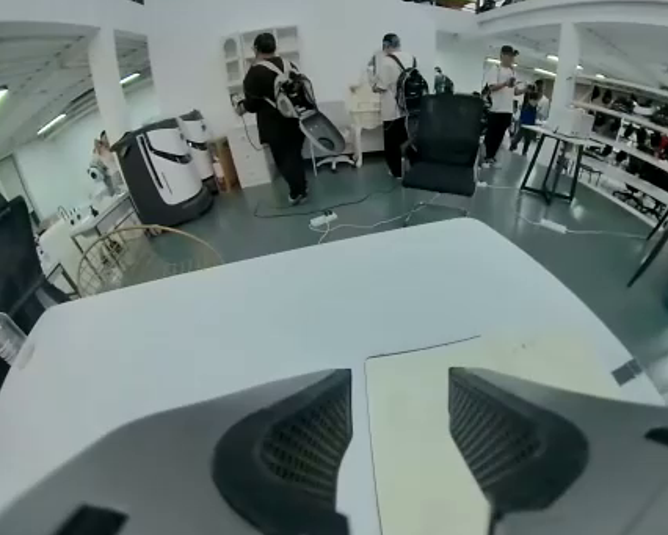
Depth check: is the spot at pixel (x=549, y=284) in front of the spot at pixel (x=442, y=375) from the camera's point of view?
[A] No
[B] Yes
[A]
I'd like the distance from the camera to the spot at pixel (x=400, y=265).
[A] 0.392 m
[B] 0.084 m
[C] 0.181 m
[A]
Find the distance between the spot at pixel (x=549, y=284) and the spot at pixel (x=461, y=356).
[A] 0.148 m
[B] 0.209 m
[B]
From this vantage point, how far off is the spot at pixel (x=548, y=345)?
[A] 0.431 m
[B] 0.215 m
[B]
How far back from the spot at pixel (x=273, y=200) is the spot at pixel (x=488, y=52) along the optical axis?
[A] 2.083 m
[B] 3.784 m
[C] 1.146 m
[C]
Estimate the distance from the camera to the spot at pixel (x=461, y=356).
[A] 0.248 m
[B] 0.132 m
[A]
